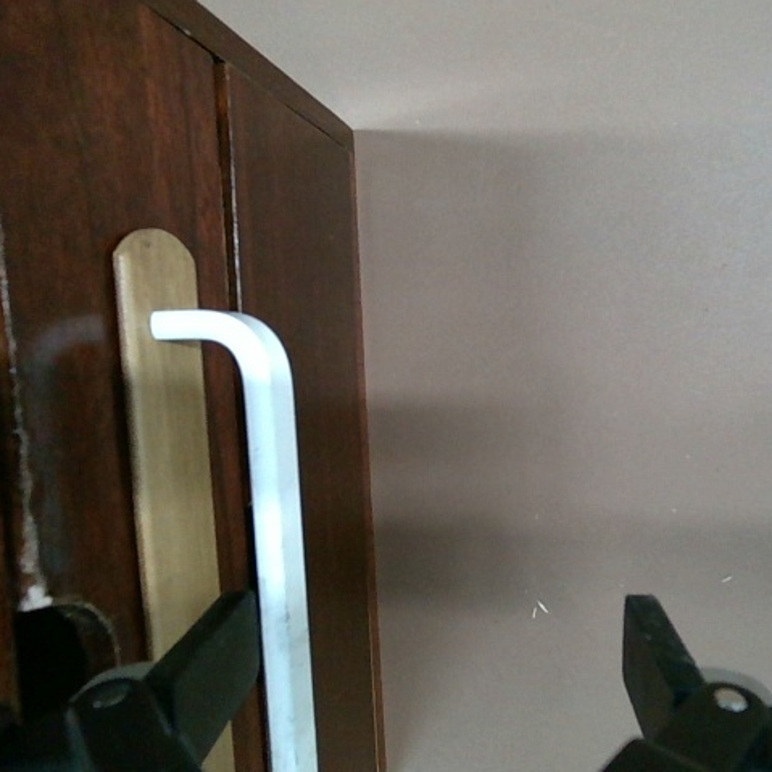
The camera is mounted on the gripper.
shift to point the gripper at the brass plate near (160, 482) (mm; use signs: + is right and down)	[-70, -40]
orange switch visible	No.
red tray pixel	No red tray in view.
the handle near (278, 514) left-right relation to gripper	left
